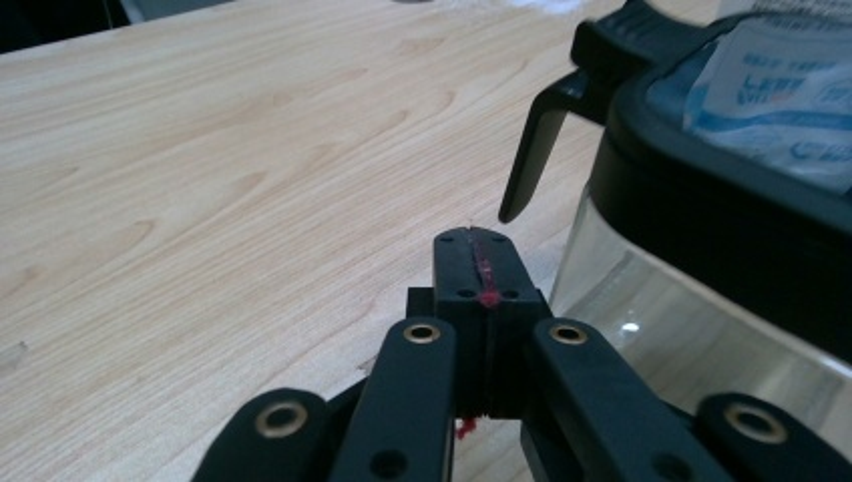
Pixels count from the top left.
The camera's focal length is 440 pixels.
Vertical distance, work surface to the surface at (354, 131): 0 cm
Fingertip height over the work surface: 4 cm
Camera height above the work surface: 13 cm
